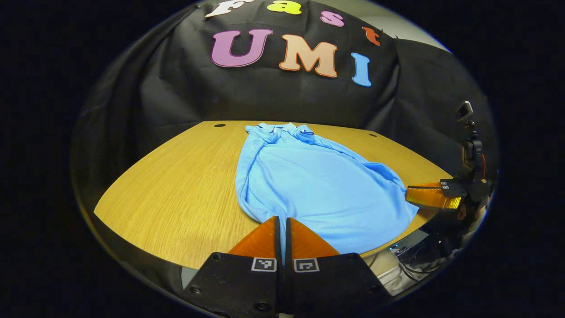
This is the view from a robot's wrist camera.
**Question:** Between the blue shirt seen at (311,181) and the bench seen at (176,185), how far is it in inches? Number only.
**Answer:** 9.7

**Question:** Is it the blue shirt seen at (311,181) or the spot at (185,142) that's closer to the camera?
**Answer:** blue shirt seen at (311,181)

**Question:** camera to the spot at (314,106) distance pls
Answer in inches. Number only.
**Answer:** 27.9

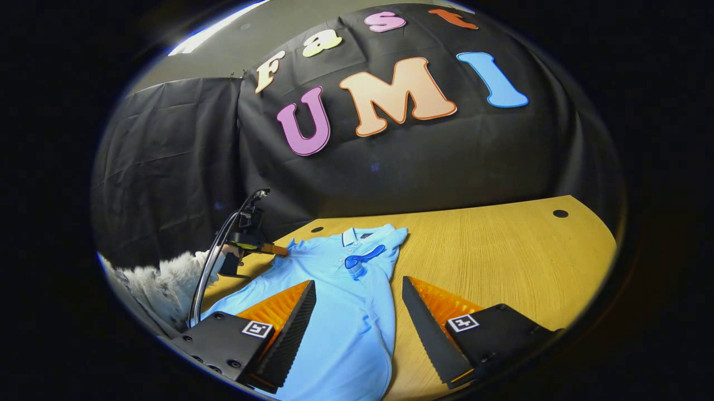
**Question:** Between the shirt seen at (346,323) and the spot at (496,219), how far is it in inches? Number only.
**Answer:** 17.9

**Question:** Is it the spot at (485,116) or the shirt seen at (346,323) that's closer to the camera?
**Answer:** shirt seen at (346,323)

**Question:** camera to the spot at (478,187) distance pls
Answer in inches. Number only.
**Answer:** 18.8

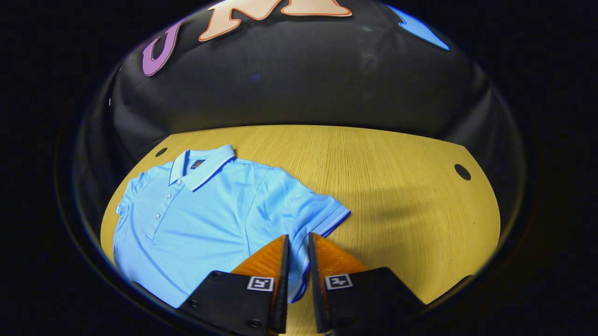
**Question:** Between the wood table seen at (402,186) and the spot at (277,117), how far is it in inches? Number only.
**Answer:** 12.6

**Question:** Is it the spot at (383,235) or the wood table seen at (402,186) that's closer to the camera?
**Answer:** spot at (383,235)

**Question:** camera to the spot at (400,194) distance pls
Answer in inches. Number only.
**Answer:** 6.7

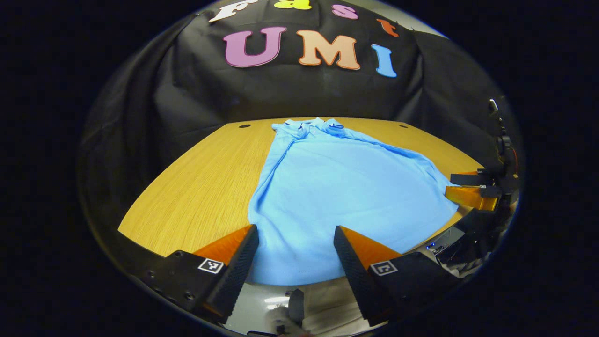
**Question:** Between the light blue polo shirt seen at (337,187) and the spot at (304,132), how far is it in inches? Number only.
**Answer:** 10.7

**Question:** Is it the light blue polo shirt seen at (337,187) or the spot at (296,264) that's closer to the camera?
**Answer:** spot at (296,264)

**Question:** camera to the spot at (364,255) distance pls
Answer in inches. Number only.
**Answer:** 3.4

